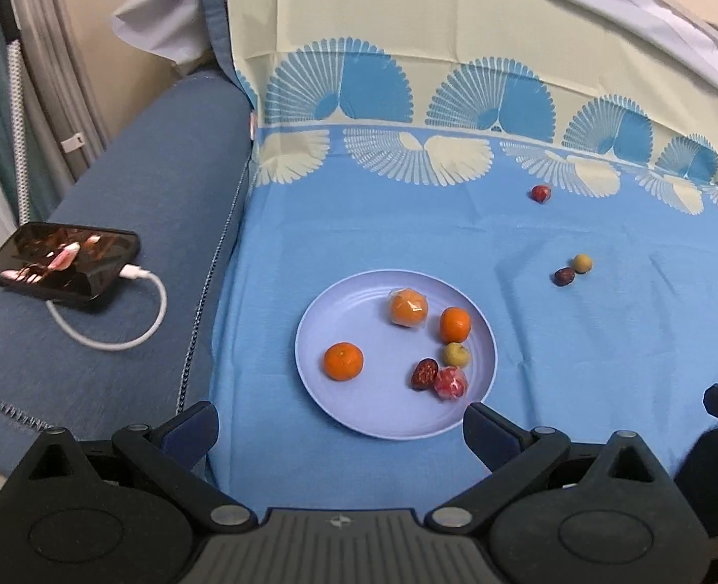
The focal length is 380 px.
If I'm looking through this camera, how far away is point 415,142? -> 25.5 inches.
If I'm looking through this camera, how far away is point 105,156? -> 14.6 inches.
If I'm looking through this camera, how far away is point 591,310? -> 16.3 inches.
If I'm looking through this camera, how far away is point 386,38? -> 21.4 inches.
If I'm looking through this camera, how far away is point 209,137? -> 17.7 inches.
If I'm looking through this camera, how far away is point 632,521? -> 1.8 inches.
